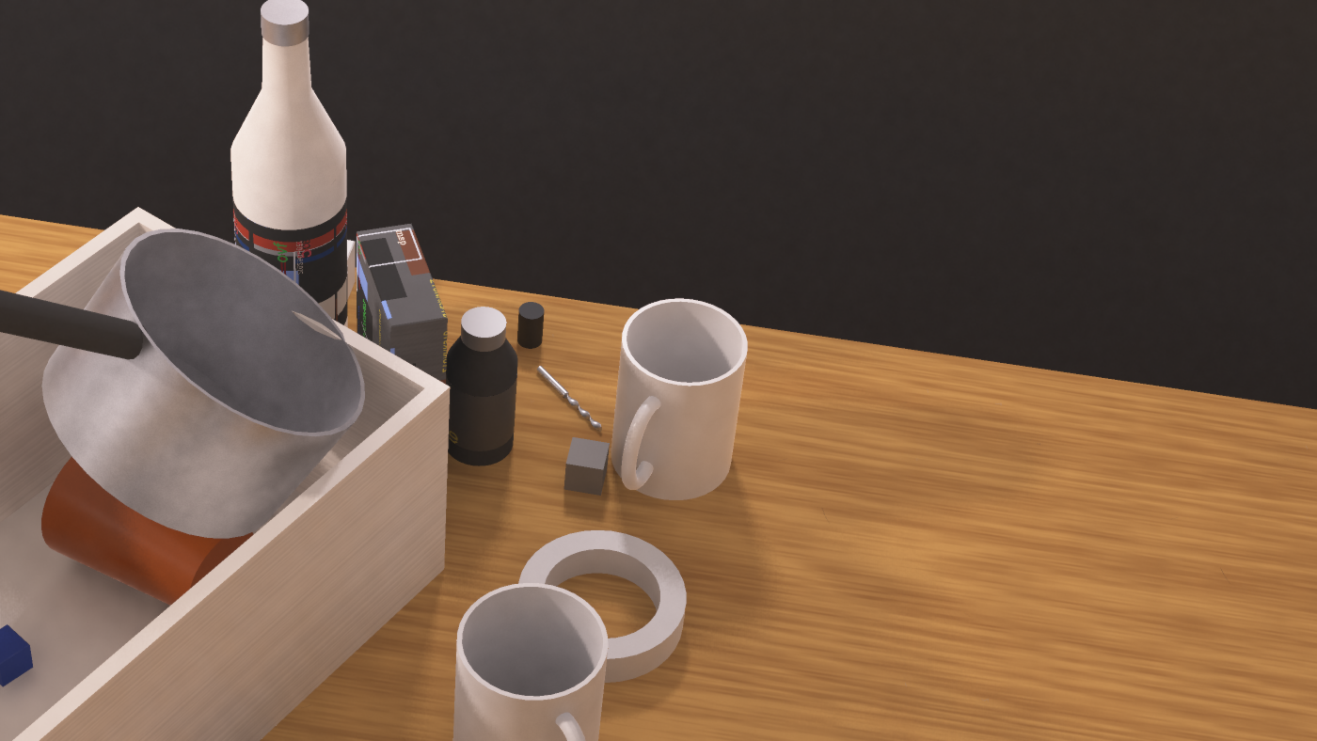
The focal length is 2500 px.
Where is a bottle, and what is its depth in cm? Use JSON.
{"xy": [293, 168], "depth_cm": 162.7}
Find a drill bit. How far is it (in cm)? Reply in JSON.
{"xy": [566, 396], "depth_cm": 177.2}
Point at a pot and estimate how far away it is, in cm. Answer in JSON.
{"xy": [220, 349], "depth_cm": 159.2}
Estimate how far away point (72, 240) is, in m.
1.85
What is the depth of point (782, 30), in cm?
196.3
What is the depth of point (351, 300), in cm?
183.2
